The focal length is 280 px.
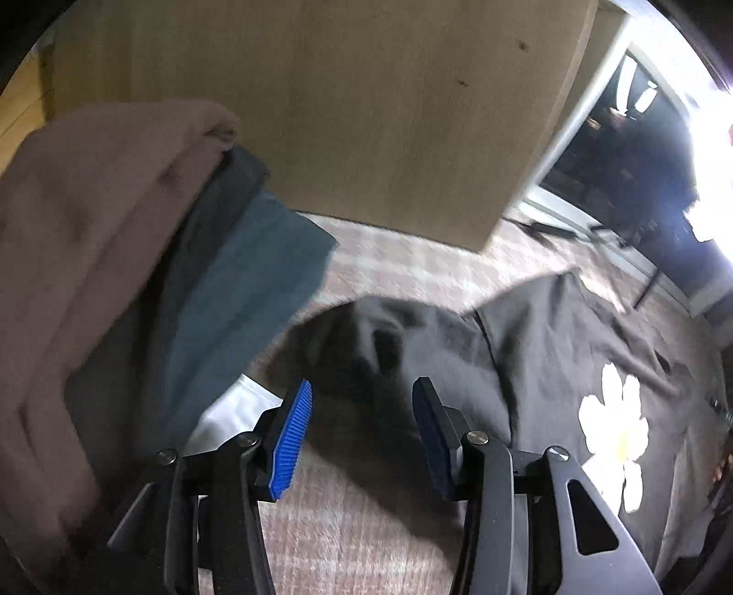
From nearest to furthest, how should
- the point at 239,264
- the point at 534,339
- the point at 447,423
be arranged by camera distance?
the point at 447,423
the point at 239,264
the point at 534,339

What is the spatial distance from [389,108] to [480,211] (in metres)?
0.123

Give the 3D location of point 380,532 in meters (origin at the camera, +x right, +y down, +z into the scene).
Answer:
(0.010, 0.149, 0.143)

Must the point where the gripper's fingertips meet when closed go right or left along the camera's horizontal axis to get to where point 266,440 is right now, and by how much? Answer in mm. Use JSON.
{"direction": "left", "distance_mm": 28}

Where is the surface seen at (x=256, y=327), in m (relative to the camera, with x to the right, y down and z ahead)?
(-0.057, 0.010, 0.141)

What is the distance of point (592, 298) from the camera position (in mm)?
255

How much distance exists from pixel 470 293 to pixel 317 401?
0.540 ft

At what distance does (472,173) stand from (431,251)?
0.279 ft

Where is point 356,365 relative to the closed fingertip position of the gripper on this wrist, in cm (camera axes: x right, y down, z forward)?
(-0.5, 0.0, 3.6)

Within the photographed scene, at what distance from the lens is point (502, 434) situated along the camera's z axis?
6.28 inches

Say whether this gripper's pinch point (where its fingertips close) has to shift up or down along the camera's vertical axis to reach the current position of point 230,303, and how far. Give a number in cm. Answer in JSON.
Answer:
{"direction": "up", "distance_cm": 3.7}

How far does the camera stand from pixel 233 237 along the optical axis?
144 mm

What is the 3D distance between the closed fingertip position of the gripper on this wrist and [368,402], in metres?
0.050

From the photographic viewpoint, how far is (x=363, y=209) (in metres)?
0.248

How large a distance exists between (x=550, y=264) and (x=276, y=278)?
322 millimetres

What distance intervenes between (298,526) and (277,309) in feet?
0.463

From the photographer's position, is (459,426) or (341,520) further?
(341,520)

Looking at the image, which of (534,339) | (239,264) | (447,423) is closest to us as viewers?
(447,423)

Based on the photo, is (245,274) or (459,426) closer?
(459,426)

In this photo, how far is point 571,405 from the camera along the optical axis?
0.593ft

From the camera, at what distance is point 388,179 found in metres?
0.220

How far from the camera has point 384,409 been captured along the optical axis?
0.154 metres

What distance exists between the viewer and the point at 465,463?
6.5 cm

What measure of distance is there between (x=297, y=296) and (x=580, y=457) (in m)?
0.257

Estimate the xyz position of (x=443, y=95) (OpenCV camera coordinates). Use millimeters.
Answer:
(57, -153, 155)

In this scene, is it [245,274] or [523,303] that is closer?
[245,274]

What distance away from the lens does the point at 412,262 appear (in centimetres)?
24.9
